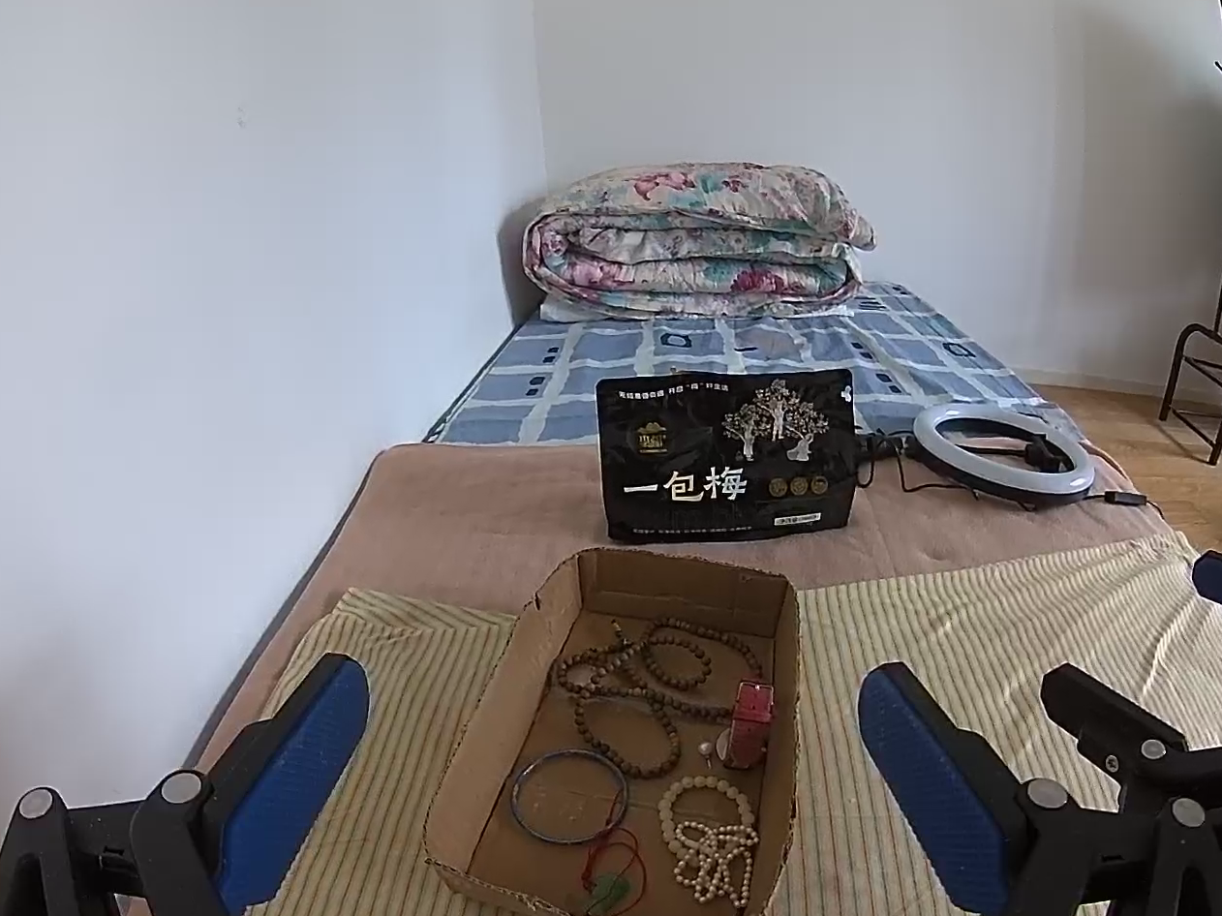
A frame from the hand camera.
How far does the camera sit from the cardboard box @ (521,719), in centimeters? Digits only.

36.6

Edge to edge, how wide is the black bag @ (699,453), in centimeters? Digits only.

15.0

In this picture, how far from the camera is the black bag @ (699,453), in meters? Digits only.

0.530

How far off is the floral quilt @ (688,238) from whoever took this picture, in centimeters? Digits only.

115.2

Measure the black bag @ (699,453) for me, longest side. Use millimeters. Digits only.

237

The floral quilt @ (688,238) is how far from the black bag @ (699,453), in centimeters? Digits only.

79.7

